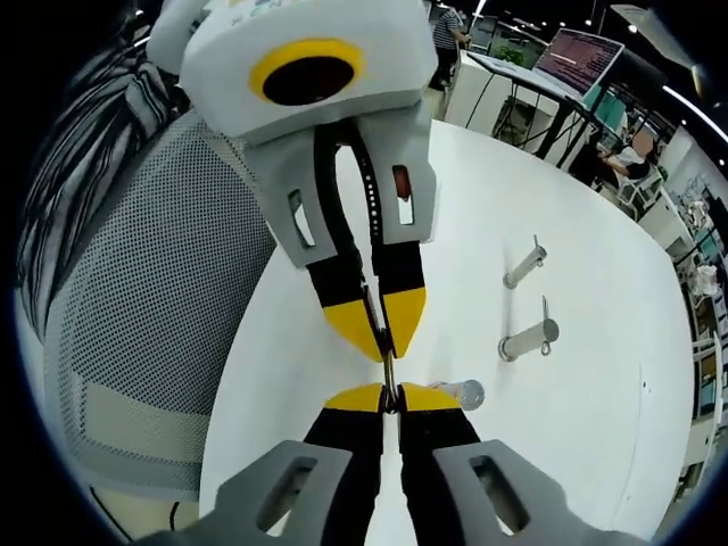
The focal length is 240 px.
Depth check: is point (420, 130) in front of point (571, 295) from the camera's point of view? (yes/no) yes
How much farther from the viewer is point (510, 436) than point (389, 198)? 6.7 cm
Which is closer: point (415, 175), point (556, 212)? point (415, 175)
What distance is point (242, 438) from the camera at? 14.5 cm
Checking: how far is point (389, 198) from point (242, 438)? 21.4 cm
